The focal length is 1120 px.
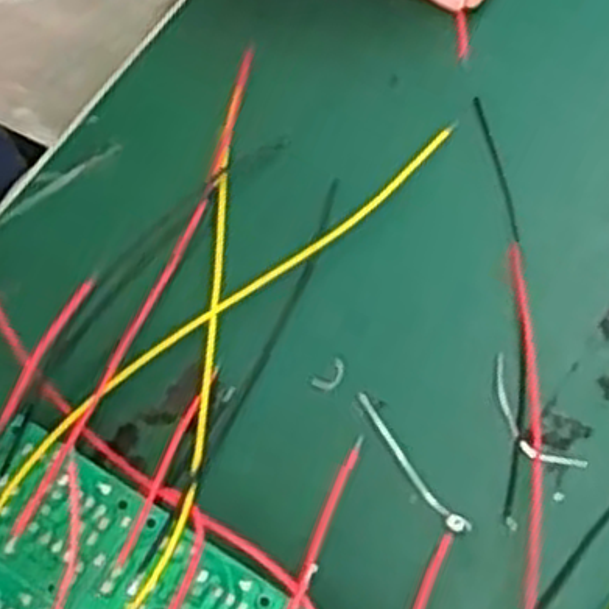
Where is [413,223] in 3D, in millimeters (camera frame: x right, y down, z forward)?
(25, -19, 260)

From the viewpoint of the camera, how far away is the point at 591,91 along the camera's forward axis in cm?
27.0

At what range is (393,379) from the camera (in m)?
0.250

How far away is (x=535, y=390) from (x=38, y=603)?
0.112 meters

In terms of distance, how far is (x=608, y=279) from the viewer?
25.4 centimetres

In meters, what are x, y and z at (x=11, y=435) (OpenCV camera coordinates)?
(-0.060, 0.027, 0.237)

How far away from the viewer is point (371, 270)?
25.7cm

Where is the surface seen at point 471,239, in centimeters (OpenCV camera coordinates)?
(3.9, -1.5, 25.9)

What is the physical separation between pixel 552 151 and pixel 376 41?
5.2cm

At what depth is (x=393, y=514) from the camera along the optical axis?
24.2 cm

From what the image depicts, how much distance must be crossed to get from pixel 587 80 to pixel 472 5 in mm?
34

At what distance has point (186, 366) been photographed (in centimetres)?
25.4

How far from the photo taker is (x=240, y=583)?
227 mm

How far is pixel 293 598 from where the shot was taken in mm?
225

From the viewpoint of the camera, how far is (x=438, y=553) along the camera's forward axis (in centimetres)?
23.9

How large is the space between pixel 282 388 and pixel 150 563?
47 millimetres

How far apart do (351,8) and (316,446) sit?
0.359 ft

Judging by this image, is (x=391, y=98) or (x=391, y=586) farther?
(x=391, y=98)
